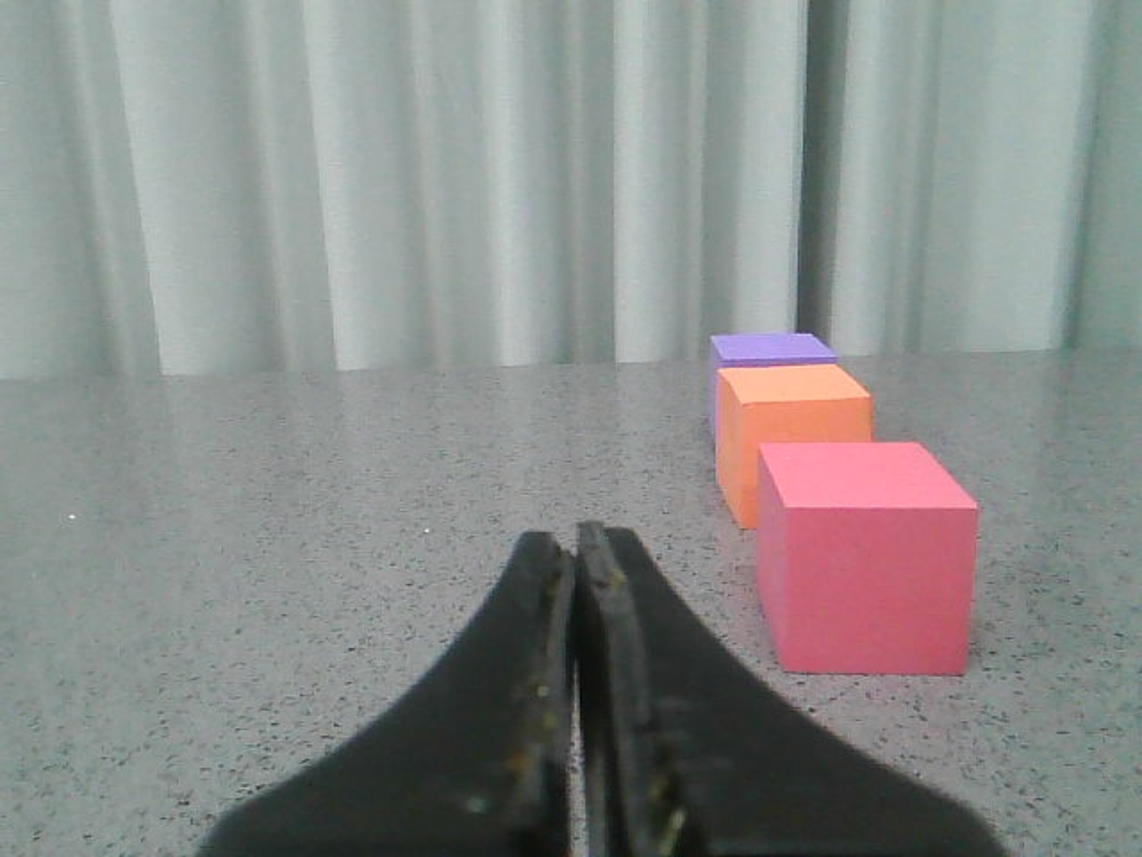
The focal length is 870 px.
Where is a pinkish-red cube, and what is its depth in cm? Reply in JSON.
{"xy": [866, 525], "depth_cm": 27.9}
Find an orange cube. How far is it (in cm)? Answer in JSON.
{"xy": [775, 402], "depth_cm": 39.0}
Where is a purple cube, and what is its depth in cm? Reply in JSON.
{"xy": [732, 349], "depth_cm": 49.4}
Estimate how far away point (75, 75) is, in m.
0.696
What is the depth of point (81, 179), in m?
0.717
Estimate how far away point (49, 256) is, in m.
0.720
